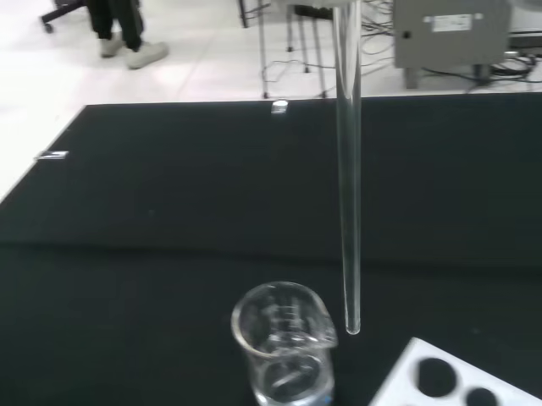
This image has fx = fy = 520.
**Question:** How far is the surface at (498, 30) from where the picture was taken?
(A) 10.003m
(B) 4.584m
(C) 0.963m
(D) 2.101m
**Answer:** (D) 2.101m

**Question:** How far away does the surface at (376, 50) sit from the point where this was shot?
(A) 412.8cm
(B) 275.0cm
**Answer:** (B) 275.0cm

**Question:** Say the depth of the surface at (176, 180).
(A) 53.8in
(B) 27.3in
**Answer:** (B) 27.3in

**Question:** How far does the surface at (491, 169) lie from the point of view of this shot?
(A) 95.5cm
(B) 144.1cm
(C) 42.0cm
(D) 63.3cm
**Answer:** (D) 63.3cm

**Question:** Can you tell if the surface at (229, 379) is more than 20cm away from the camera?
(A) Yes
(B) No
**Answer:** (A) Yes

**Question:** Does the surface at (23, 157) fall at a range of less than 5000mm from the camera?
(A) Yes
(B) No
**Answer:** (A) Yes

